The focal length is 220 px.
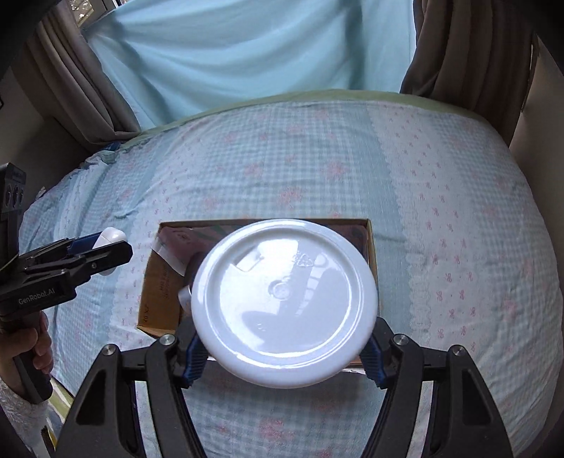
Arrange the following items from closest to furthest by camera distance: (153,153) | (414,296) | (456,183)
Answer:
1. (414,296)
2. (456,183)
3. (153,153)

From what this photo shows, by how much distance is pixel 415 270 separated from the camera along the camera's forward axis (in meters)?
0.29

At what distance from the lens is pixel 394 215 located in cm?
32.9

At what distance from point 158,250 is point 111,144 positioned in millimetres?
847

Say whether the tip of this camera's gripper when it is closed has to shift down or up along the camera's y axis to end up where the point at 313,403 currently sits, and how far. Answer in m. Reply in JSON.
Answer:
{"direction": "down", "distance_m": 0.191}

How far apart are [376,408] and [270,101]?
29.05 inches

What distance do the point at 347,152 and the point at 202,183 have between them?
1.045 feet

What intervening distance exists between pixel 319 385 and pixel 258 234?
275 millimetres

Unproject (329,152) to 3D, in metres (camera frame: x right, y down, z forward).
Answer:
(0.096, -0.186, 0.414)

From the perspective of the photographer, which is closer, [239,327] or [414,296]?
[239,327]

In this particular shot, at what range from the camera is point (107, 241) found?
5.97 inches

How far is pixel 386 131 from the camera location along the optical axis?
409mm

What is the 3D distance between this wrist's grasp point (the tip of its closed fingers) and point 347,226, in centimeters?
15.5

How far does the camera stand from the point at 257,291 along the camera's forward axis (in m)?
0.07

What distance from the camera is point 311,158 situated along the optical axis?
16.35 inches

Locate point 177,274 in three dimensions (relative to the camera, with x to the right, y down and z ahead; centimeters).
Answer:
(-17.7, 5.5, 33.2)

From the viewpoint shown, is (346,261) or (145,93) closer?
(346,261)

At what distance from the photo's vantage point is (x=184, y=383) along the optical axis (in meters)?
0.05

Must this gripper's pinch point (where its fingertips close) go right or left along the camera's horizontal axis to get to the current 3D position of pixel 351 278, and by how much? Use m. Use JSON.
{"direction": "right", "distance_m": 0.021}

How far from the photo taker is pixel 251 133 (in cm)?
48.9

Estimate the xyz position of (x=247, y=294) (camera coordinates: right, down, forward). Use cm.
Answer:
(-1.1, 1.6, 6.6)

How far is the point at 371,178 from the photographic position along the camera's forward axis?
0.37 m

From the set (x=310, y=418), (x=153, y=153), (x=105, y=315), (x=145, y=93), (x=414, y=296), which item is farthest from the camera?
(x=145, y=93)

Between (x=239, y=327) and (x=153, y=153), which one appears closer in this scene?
(x=239, y=327)

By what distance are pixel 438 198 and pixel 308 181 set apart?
25.5 cm

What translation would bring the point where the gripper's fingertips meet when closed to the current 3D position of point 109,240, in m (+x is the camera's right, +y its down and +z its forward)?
(-0.159, -0.038, 0.022)

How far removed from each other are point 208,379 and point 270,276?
31.3cm
